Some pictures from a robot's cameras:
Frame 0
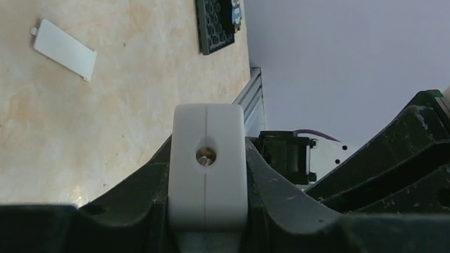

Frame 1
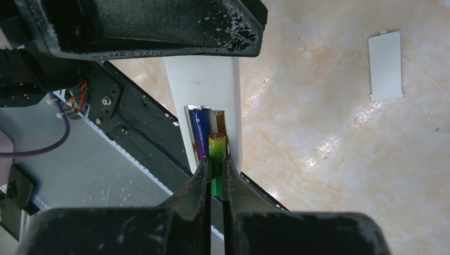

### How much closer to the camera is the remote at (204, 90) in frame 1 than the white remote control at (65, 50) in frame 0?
152 millimetres

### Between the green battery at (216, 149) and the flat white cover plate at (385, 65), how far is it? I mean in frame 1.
about 189 millimetres

